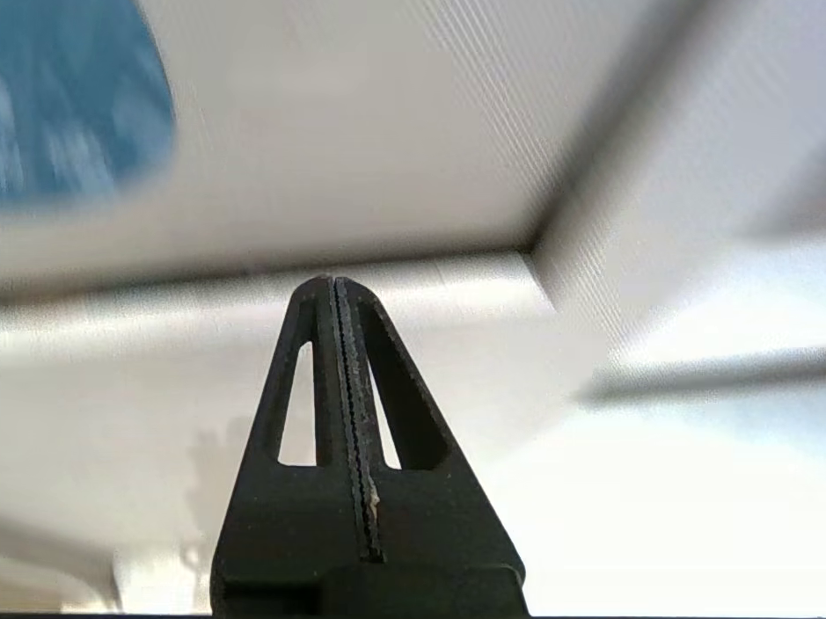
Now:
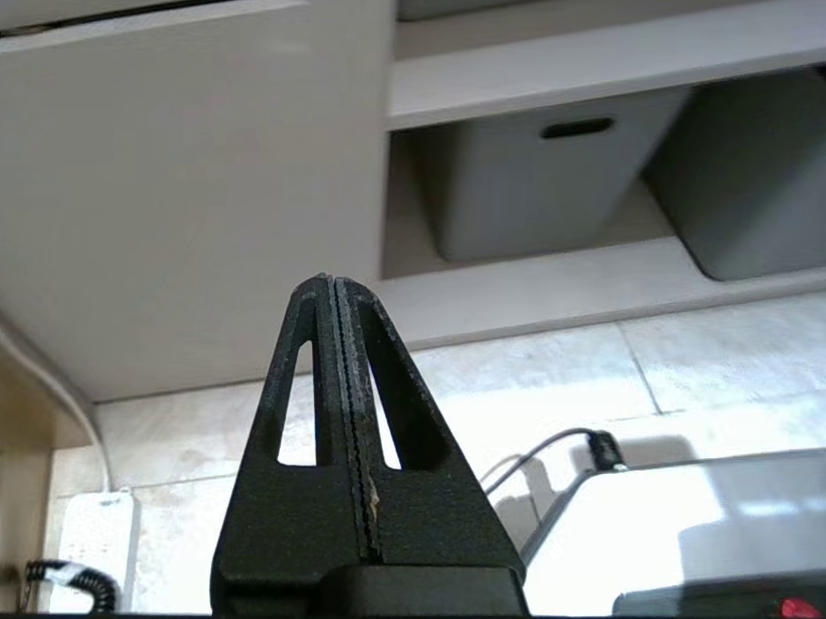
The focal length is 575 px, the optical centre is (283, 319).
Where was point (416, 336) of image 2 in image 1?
[507, 509]
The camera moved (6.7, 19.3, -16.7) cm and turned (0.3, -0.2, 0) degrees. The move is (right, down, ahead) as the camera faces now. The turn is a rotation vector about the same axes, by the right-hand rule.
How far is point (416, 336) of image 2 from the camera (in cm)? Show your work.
Same point in image 1: (507, 509)
Lens distortion: small
Corrected for the turn = (507, 509) rotated by (-0.3, 0.2, 0) degrees = (510, 513)
Parallax in y = 513 − 336 = 177 px
Pixels from centre = 513 − 319 = 194 px
Depth = (focal length × move down − pixels from centre × move ahead) / parallax = (575 × 19.3 − 194 × (-16.7)) / 177 = (11097.5 − (-3239.8)) / 177 = 14337.3 / 177 = 81.0 cm
